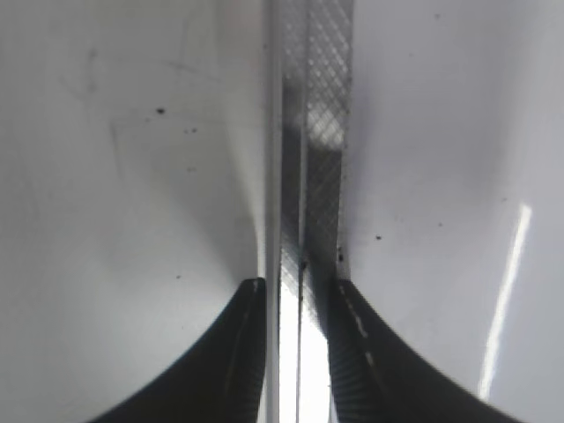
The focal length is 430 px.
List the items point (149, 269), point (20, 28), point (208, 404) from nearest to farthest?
1. point (208, 404)
2. point (20, 28)
3. point (149, 269)

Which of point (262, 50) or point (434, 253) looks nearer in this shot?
point (262, 50)

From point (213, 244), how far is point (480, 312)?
0.279 feet

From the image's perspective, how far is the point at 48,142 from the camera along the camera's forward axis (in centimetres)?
10.5

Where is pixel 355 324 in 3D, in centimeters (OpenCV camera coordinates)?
(1.5, 2.7, 9.1)

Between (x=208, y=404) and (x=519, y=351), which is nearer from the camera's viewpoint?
(x=208, y=404)

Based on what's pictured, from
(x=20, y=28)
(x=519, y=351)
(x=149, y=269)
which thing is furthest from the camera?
(x=519, y=351)

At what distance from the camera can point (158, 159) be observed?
10.9cm

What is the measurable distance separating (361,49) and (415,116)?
2.2 centimetres

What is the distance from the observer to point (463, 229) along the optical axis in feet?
0.41

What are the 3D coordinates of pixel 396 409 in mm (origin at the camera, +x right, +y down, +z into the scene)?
(16, 31, 63)

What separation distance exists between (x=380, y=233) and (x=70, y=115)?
3.31 inches

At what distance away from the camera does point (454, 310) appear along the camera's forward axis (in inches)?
5.28

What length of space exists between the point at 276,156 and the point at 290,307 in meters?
0.05

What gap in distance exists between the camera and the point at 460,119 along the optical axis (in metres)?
0.11

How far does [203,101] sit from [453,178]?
0.07 meters

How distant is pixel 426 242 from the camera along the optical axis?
0.12 m

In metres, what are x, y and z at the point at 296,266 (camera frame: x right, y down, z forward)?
(0.004, 0.019, 0.120)

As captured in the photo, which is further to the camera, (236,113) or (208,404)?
(236,113)

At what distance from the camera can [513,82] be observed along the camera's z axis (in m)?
0.11

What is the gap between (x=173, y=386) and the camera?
71 mm

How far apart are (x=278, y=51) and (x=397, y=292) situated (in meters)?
0.08

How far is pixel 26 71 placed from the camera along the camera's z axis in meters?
0.10
